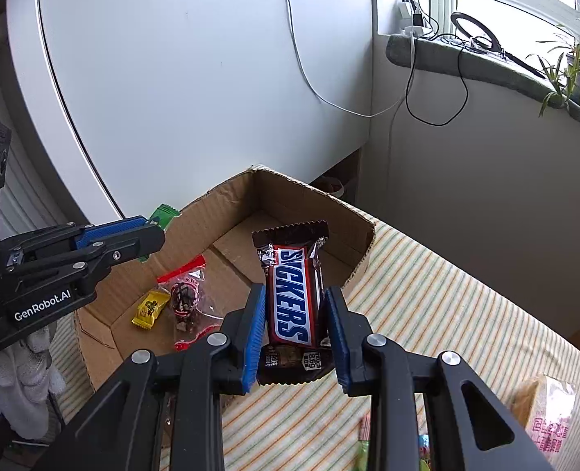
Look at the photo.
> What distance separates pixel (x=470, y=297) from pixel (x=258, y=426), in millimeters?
approx. 233 millimeters
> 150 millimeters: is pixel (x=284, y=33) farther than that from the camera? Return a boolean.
true
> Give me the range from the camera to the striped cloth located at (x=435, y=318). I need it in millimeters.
approx. 202 millimeters
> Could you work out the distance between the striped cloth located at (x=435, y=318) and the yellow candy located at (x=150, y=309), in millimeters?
approx. 275 millimeters
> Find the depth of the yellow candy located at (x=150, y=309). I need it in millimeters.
approx. 216 millimeters
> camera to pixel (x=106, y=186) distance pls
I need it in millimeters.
approx. 245 millimeters
